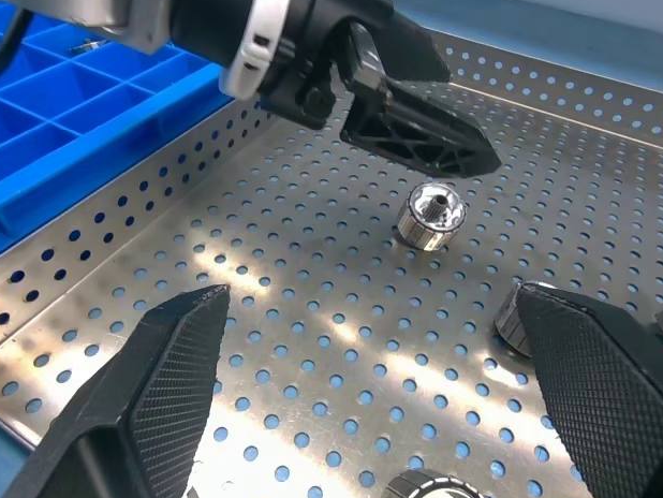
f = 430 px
(1) Ranking pixel [514, 398] and the roller near [432, 213] by distance from the camera, which comes out farther?
Solution: roller near [432, 213]
(2) Next: pixel [473, 334] or pixel [111, 363], which is closer to the camera?
Solution: pixel [111, 363]
(3) Find the depth of pixel [491, 250]. Measure in cm.
Solution: 27.3
(4) Is pixel [616, 91] farther from the camera than pixel [191, 32], or is it the other way around?
Solution: pixel [616, 91]
(5) Along the viewing direction, how far away is pixel [466, 62] in cm?
Solution: 39.8
